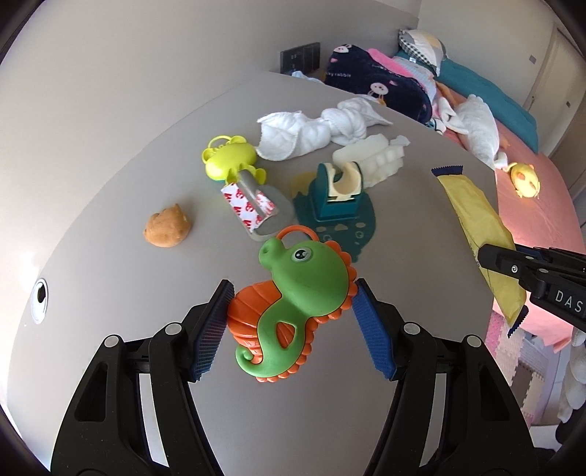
How far is the spot at (235,86) from where the picture was taken?
A. 355 mm
B. 581 mm
A
What's the camera's distance to the spot at (323,178)?
A. 185 mm
B. 436 mm
C. 121 mm
D. 284 mm
A
depth from camera for the spot at (107,160)
A. 403 mm
B. 220 mm
B
depth check: the spot at (116,189) vs the spot at (310,356), which is farther
A. the spot at (310,356)
B. the spot at (116,189)
B
What is the distance between the camera and the spot at (214,322)?
A. 45 mm
B. 86 mm
C. 162 mm
B
Is the spot at (377,308) less than 40 mm from the camera?
A. No
B. Yes
A
